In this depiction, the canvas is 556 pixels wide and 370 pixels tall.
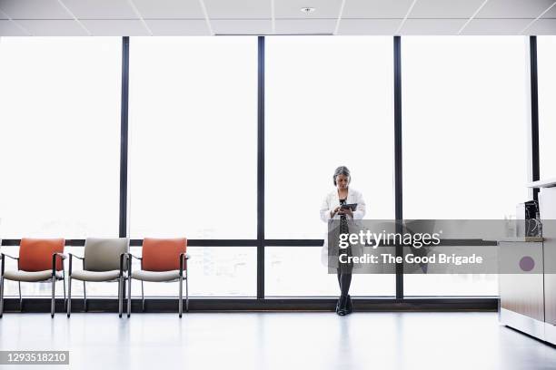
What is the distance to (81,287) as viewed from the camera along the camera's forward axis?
259 inches

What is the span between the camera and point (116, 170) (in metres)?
6.74

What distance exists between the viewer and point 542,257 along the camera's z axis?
15.5 ft

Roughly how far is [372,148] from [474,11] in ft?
6.15

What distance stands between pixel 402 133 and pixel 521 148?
1.40 meters

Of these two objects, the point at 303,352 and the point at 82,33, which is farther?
the point at 82,33

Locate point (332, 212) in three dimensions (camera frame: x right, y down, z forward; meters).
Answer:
(0.57, 0.29, 6.12)

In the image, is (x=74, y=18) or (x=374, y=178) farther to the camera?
(x=374, y=178)

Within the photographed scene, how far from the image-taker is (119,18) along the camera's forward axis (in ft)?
18.9

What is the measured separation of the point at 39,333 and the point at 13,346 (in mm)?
609

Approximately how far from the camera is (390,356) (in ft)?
13.7

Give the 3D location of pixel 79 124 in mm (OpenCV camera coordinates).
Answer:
(-2265, -689, 6762)

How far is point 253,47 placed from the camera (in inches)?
269

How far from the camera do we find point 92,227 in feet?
21.9

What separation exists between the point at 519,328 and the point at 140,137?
14.4 ft

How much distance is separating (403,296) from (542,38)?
3.37 m

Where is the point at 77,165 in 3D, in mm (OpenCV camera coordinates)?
(-2273, -222, 6723)

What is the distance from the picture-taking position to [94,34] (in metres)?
6.23

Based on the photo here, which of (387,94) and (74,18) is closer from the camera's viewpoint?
(74,18)

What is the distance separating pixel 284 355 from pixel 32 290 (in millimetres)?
3599

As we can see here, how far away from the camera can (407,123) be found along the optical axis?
22.3 feet

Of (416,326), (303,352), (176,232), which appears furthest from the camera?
(176,232)

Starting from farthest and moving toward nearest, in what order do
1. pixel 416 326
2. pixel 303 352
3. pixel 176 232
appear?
pixel 176 232
pixel 416 326
pixel 303 352
